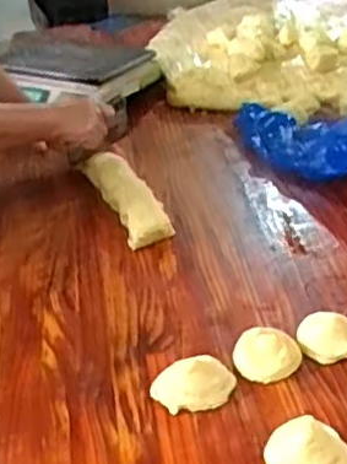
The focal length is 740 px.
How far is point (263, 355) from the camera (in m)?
0.898
